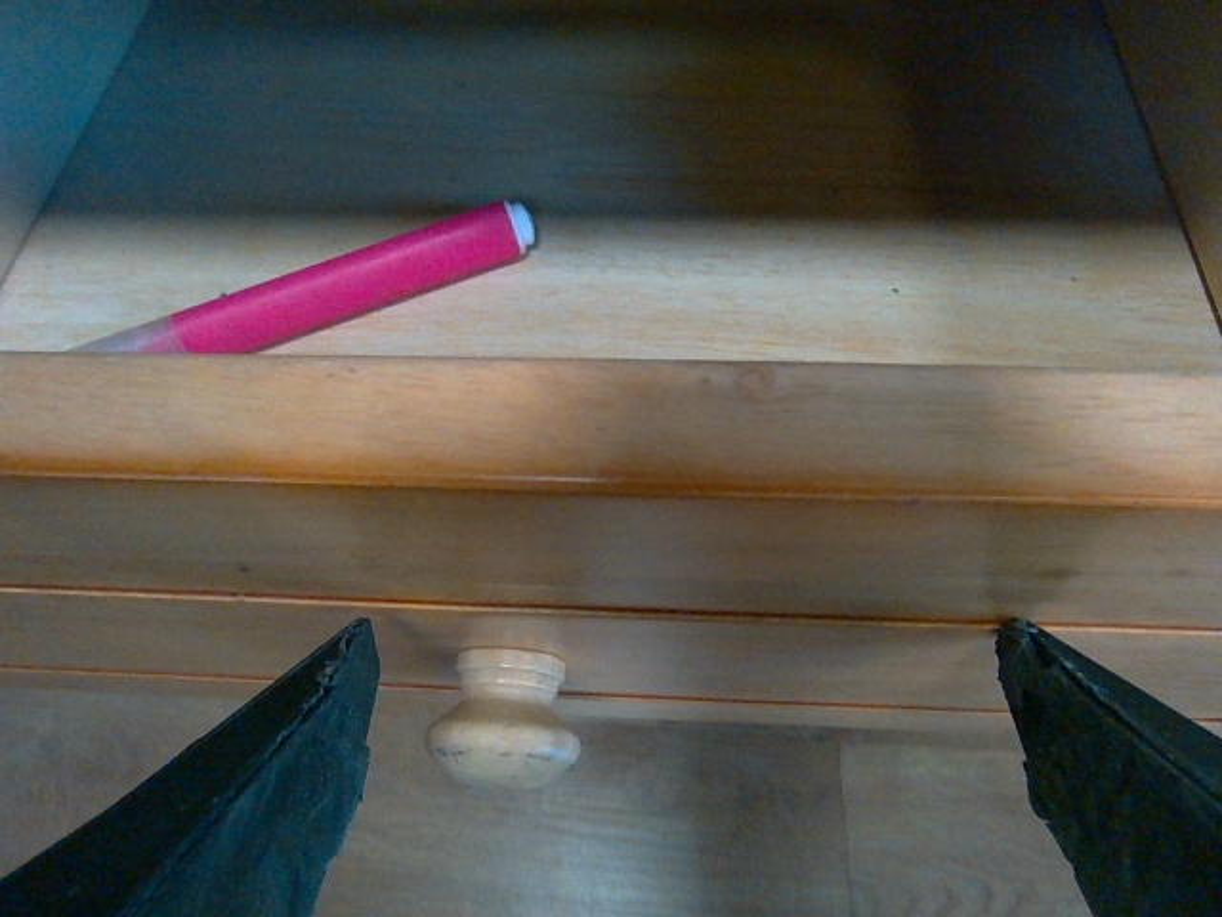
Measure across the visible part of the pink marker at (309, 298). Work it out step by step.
True span ~ 1.4 cm
Edges: (300, 270), (320, 330)
Apparent span = sqrt((320 - 300)**2 + (330 - 270)**2) = 63 px
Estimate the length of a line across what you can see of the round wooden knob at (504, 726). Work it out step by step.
True span ~ 1.9 cm
Edges: (504, 648), (504, 786)
Apparent span = 786 - 648 = 138 px
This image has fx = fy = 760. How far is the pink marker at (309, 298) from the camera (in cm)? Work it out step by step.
Distance = focal length * true span / apparent span = 760 * 1.4 / 63 = 16.9 cm
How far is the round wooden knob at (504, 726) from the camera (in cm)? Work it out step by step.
Distance = focal length * true span / apparent span = 760 * 1.9 / 138 = 10.5 cm
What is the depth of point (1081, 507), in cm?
7.4
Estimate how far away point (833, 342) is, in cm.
18.1
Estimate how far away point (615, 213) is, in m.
0.20
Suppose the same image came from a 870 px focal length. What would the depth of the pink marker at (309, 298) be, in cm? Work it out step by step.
Distance = focal length * true span / apparent span = 870 * 1.4 / 63 = 19.3 cm
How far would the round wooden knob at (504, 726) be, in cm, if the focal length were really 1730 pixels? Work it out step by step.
Distance = focal length * true span / apparent span = 1730 * 1.9 / 138 = 23.8 cm
